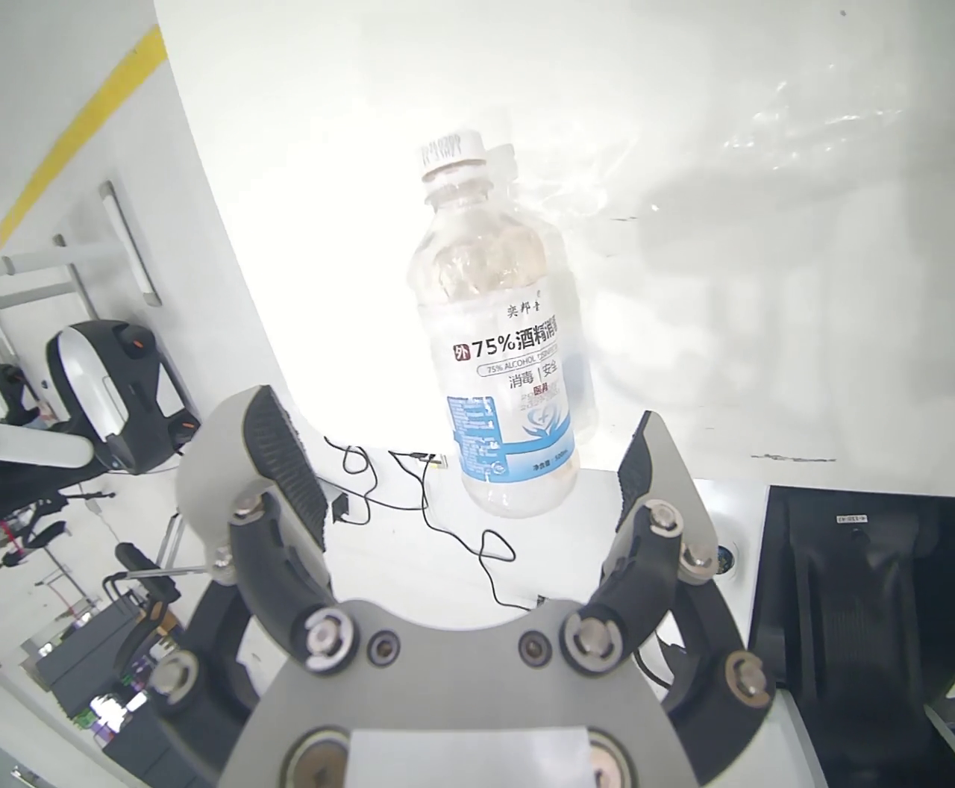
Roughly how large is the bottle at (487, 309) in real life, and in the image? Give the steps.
True size ≈ 17.7 cm
Endpoints: (441, 137), (543, 512)
Size in the image = √((543 - 441)² + (512 - 137)²) = 389 px
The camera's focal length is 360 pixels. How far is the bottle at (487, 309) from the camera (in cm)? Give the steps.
Depth = focal length · true size / size in the image = 360 · 17.7 / 389 = 16.4 cm
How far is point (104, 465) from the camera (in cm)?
146.8
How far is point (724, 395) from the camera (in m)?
0.18
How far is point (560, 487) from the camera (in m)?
0.18
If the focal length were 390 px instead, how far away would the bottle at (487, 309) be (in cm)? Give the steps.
Depth = focal length · true size / size in the image = 390 · 17.7 / 389 = 17.7 cm
